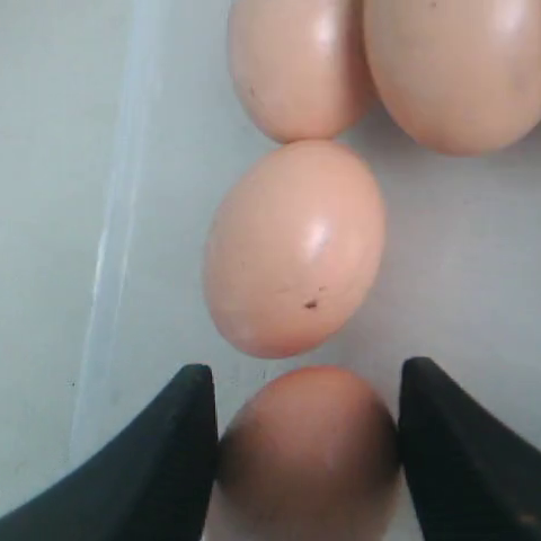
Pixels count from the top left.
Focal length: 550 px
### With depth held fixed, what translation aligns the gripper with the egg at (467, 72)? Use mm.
Right 25mm, up 69mm

